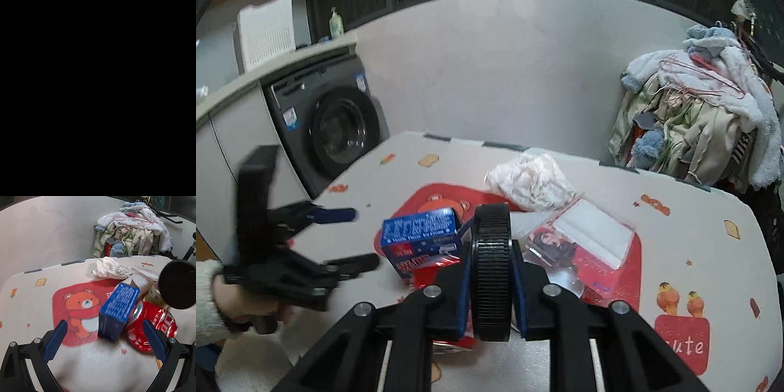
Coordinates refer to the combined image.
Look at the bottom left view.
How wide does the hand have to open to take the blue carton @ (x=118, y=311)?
0.040 metres
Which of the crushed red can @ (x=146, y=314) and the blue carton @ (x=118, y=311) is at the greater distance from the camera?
The crushed red can
